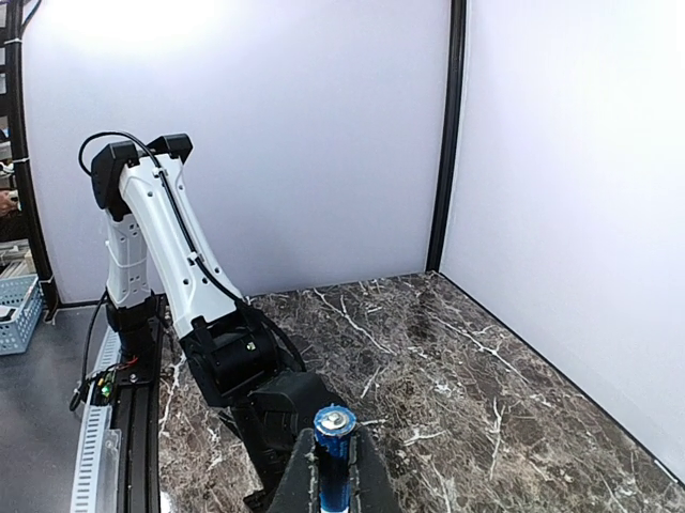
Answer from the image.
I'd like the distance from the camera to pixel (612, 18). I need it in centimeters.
40.6cm

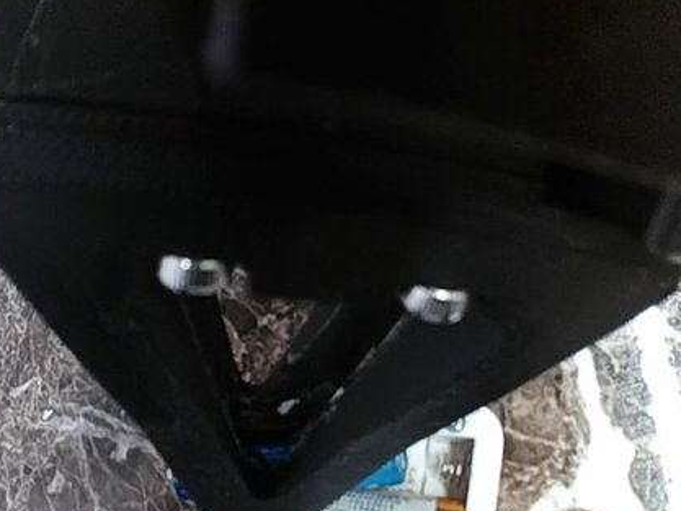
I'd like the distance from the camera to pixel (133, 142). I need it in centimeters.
3.6cm

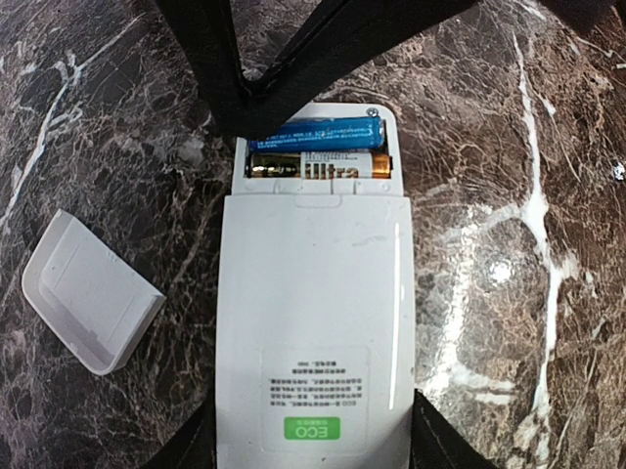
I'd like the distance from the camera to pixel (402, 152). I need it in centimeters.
11.4cm

